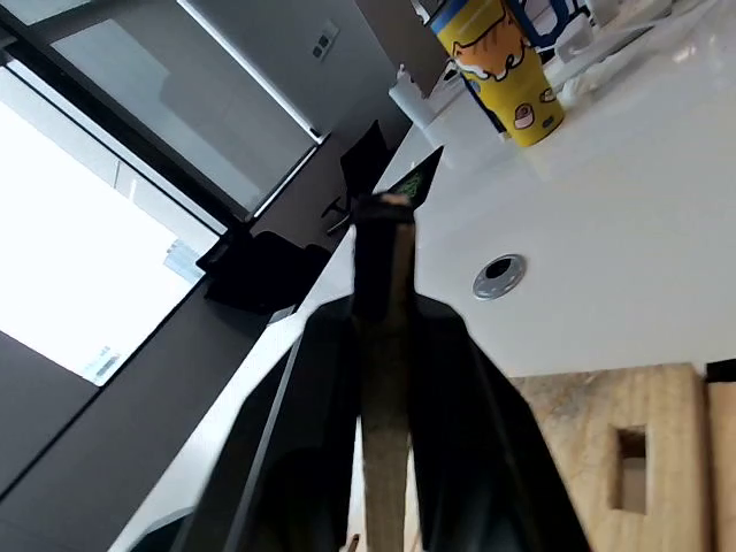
What's the distance from my viewpoint to the leg at pixel (384, 346)? Reply in plain English. 8 centimeters from the camera.
How much distance separates the camera from pixel (616, 315)? Reply in plain English. Its depth is about 24 centimeters.
Check whether the distance from the camera to pixel (434, 117) is below 220 centimeters. Answer yes or no. Yes
Estimate the camera's range to pixel (715, 165). Reply in plain English. The depth is 25 centimeters.
How far into the scene is pixel (674, 475), counting from the camera? Reply in plain English. Pixel (674, 475) sits about 14 centimeters away.
